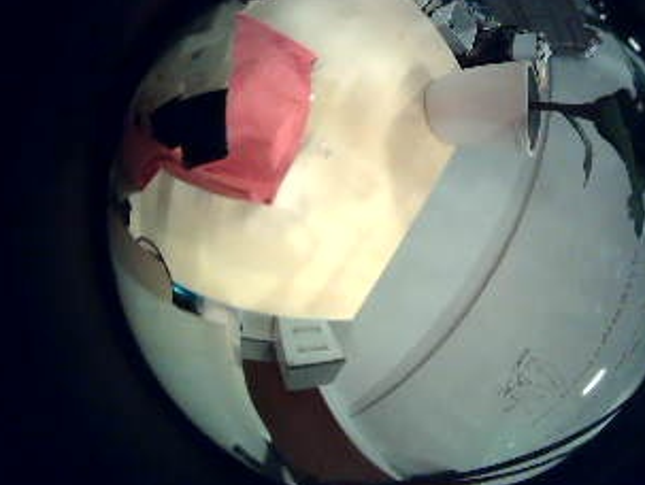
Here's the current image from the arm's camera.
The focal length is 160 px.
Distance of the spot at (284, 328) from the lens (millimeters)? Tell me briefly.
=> The distance between the lens and the spot at (284, 328) is 1121 millimeters.
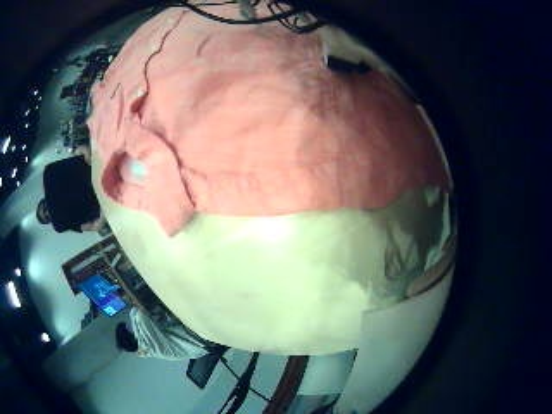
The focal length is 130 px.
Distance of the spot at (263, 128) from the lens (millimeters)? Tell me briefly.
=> The distance between the lens and the spot at (263, 128) is 54 millimeters.
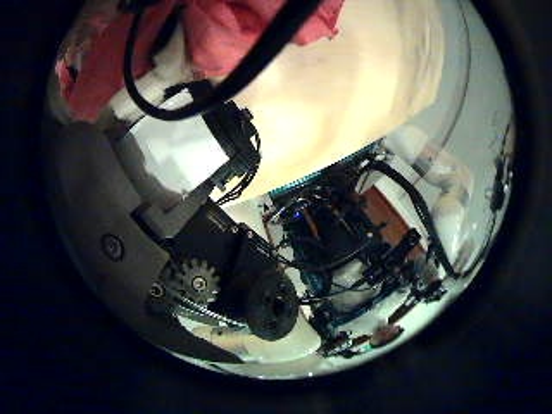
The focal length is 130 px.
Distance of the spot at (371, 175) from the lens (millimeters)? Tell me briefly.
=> The distance between the lens and the spot at (371, 175) is 944 millimeters.
